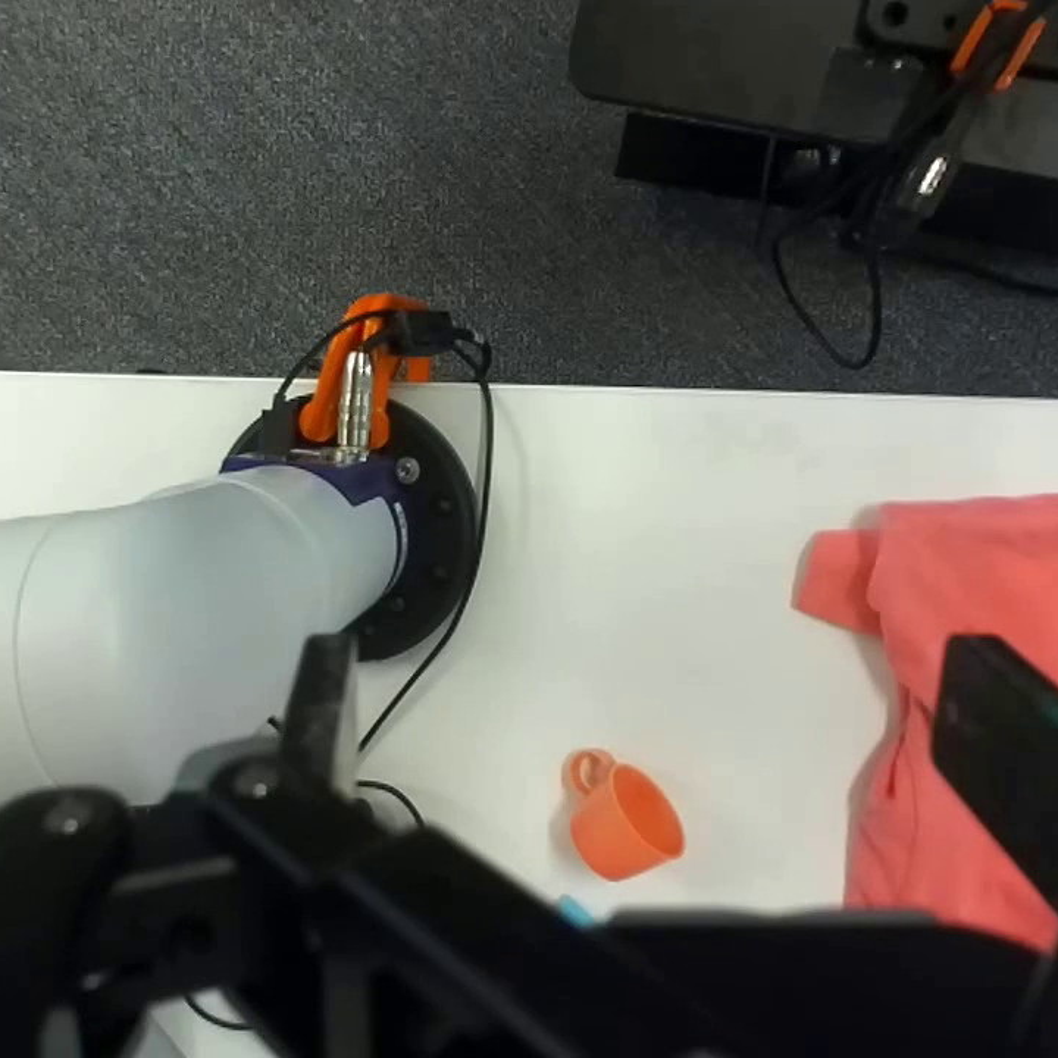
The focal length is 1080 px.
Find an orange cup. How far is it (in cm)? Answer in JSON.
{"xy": [628, 832], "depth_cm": 58.2}
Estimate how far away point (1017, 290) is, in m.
1.244
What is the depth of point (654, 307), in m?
1.328
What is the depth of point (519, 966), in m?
0.082
